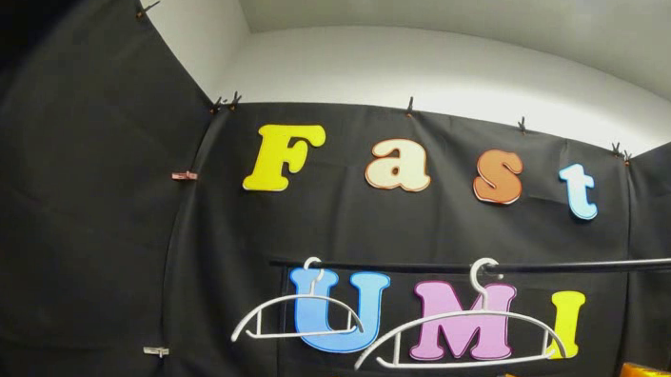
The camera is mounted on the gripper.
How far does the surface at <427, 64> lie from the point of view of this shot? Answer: 1.802 meters.
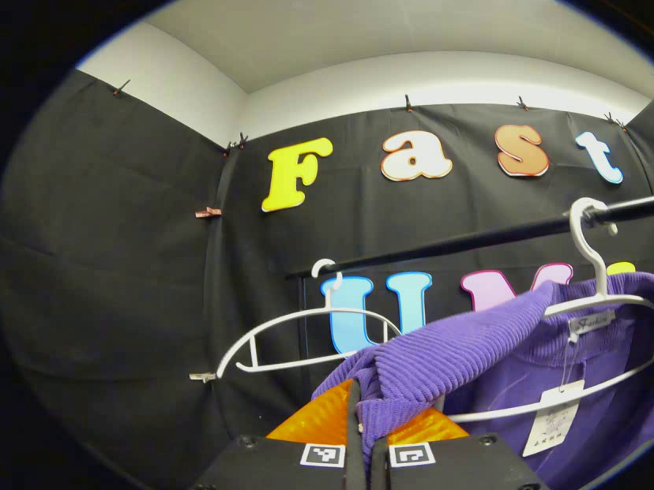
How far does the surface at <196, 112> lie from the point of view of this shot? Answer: 1.400 meters.
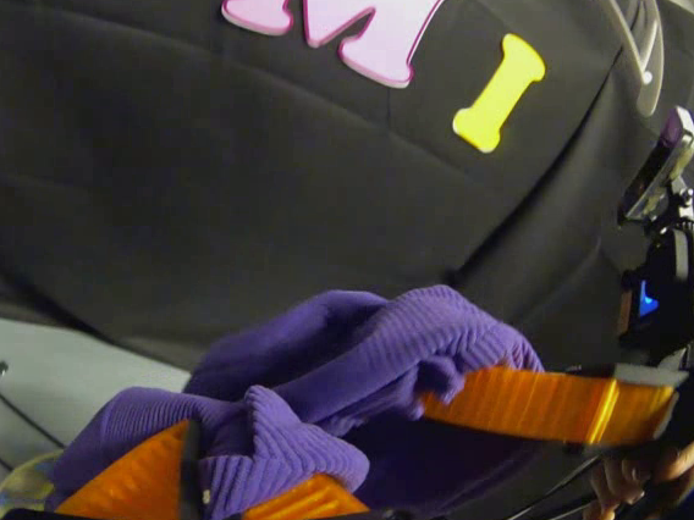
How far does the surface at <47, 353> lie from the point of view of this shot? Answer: 0.825 meters.
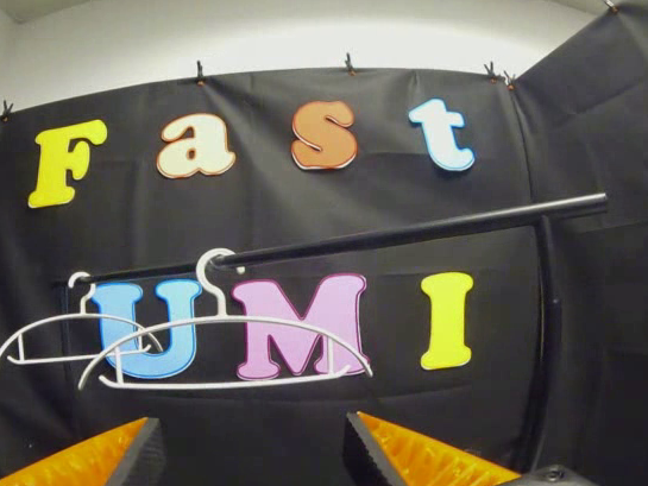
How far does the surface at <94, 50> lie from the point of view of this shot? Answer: 1.181 meters.
